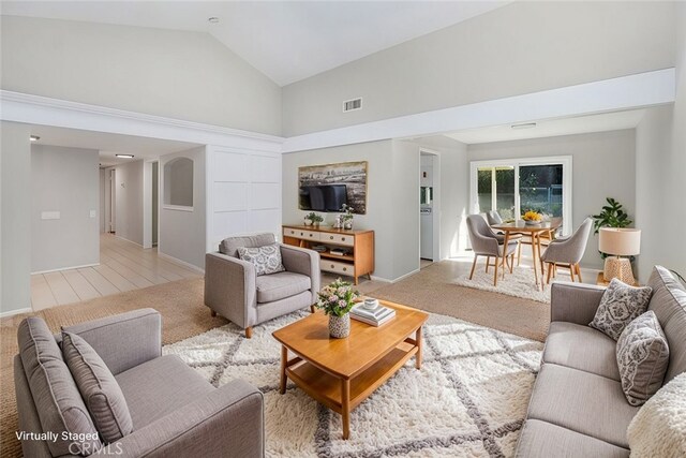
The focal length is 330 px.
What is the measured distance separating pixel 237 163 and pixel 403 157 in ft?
9.27

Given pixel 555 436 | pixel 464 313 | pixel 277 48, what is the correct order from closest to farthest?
1. pixel 555 436
2. pixel 464 313
3. pixel 277 48

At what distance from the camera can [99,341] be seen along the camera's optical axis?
170cm

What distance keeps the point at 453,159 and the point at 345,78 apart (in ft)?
9.52

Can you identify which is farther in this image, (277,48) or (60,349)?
(277,48)

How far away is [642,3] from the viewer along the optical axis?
9.98ft

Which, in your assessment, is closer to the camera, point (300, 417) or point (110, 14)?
point (300, 417)

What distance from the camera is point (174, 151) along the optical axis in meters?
5.99

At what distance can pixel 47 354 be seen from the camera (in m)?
1.24

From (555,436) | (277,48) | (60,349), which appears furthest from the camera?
(277,48)

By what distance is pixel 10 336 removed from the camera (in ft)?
10.0

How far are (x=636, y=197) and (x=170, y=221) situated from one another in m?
8.06

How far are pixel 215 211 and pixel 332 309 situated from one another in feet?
13.0

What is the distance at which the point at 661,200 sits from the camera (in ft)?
10.5

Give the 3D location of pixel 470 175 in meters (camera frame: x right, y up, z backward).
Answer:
(2.83, 1.20, -7.32)

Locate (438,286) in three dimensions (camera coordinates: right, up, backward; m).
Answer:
(1.35, -0.82, -4.62)

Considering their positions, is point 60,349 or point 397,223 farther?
point 397,223

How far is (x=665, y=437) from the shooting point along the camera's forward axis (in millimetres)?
956

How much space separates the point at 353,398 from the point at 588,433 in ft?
3.62

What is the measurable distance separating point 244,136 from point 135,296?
303 centimetres

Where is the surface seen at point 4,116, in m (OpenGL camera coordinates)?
(-3.56, 1.18, -3.45)

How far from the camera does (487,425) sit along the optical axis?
1.88 meters

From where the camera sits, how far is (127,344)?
1801 mm
